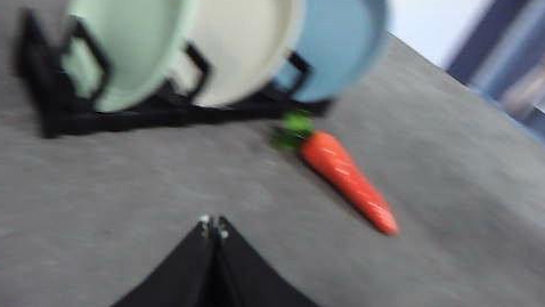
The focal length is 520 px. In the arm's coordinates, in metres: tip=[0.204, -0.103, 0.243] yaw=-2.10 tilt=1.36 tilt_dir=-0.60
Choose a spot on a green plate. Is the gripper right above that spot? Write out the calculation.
Green plate: at (131, 15)
Spot straight below the gripper: below the image
Offset right in the image ≈ -0.049 m
Offset up in the image ≈ 0.428 m
Image right, in the arm's axes = (cos(yaw), sin(yaw)) = (cos(-2.10), sin(-2.10)) = (-0.505, -0.863)
Image up, in the arm's axes = (-sin(yaw), cos(yaw)) = (0.863, -0.505)
Move = offset right × image right + offset up × image up = -0.049 × (-0.505, -0.863) + 0.428 × (0.863, -0.505) = (0.394, -0.174) m
New position = tip + move = (0.204, -0.103) + (0.394, -0.174) = (0.598, -0.277) m
Length of the move = √(0.394² + (-0.174)²) = 0.431 m
Lined up (within 0.02 m)? 0.431 ≥ 0.02, so no
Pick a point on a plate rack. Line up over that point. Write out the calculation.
Plate rack: at (70, 99)
Spot straight below the gripper: below the image
Offset right in the image ≈ -0.082 m
Offset up in the image ≈ 0.338 m
Image right, in the arm's axes = (cos(yaw), sin(yaw)) = (cos(-2.10), sin(-2.10)) = (-0.505, -0.863)
Image up, in the arm's axes = (-sin(yaw), cos(yaw)) = (0.863, -0.505)
Move = offset right × image right + offset up × image up = -0.082 × (-0.505, -0.863) + 0.338 × (0.863, -0.505) = (0.333, -0.100) m
New position = tip + move = (0.204, -0.103) + (0.333, -0.100) = (0.537, -0.203) m
Length of the move = √(0.333² + (-0.100)²) = 0.348 m
Lined up before the move (within 0.02 m)? 0.348 ≥ 0.02, so no
